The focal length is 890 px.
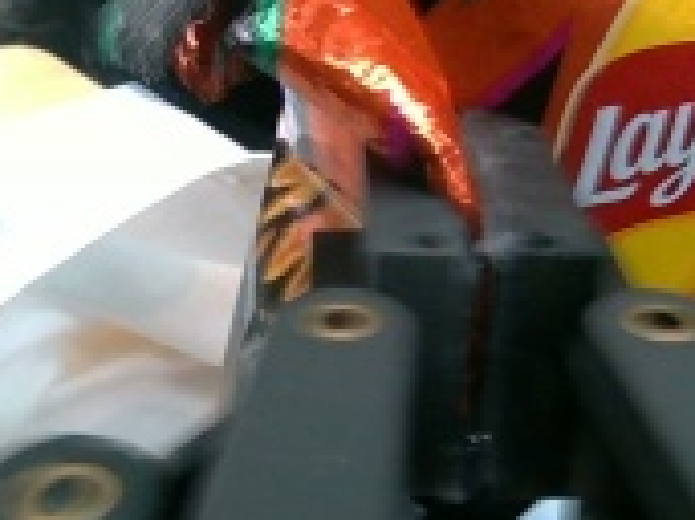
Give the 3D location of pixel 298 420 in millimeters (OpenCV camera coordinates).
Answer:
(-3, 11, 64)

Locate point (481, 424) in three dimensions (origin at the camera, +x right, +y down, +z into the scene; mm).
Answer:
(13, 15, 86)

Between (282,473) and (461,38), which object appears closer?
(282,473)

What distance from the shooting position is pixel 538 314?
3.21 inches

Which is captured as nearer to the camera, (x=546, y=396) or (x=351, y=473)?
(x=351, y=473)

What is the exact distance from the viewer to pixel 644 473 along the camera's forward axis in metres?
0.064

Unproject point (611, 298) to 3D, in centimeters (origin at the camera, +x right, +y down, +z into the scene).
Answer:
(2.3, 0.3, 7.7)

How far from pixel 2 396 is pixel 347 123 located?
256 millimetres

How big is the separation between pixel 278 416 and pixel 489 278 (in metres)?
0.027

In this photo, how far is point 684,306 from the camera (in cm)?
7.6

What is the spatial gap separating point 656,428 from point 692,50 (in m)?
0.067

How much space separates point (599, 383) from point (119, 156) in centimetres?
44.7

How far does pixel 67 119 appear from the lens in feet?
1.663

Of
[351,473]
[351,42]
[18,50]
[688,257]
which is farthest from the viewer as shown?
[18,50]

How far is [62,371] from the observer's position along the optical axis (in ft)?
1.113

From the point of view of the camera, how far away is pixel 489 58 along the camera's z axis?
114 mm

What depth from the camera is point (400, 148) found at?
9.9cm

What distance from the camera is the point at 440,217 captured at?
8.9 cm

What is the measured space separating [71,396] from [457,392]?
27.9 centimetres

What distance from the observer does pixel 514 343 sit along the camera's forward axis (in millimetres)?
82

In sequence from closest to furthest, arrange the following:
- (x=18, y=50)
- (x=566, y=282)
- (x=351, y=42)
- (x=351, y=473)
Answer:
(x=351, y=473) → (x=566, y=282) → (x=351, y=42) → (x=18, y=50)

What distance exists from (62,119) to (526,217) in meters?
0.463

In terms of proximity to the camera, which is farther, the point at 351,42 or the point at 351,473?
the point at 351,42
